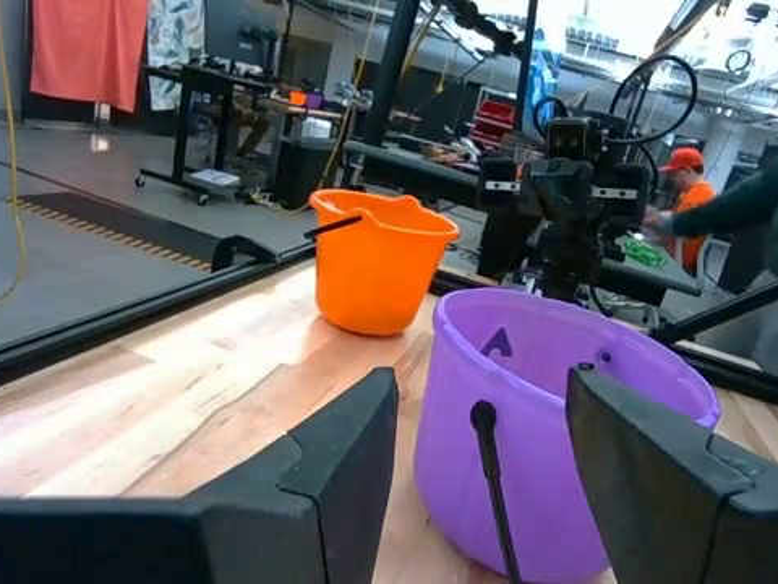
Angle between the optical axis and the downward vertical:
70°
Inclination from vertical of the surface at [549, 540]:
7°
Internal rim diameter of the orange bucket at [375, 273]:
15.5 centimetres
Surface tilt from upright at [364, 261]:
13°
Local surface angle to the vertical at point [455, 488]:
7°
